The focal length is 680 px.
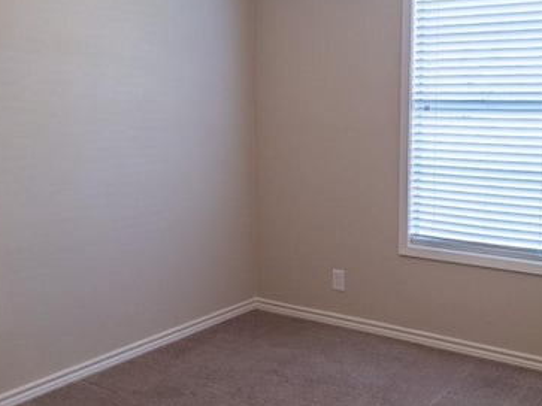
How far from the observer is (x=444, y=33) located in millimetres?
3564

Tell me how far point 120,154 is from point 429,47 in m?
1.75

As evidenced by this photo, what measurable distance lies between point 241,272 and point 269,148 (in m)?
0.82

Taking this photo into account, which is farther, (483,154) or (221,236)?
(221,236)

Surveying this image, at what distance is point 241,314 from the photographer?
4399 mm

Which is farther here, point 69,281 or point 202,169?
point 202,169

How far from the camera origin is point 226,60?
4.12 metres

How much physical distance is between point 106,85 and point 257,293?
1.79 meters

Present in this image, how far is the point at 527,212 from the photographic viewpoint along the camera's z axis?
343 cm

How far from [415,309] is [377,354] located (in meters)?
0.36

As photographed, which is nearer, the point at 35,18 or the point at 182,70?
the point at 35,18

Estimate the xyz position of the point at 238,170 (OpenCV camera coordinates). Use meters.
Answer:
(-0.21, -0.21, 4.32)

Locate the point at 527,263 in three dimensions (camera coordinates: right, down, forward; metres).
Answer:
(1.31, 0.31, 3.46)

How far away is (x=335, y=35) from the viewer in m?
3.94

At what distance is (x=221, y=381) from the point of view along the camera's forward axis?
3.39m

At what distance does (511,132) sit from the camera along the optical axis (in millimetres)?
3410

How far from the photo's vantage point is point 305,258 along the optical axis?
429 cm

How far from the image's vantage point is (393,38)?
3.72 metres

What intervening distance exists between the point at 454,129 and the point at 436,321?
3.53 ft

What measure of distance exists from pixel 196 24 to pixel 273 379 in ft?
6.59

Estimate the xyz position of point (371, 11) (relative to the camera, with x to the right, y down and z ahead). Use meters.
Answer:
(0.57, -1.08, 3.78)
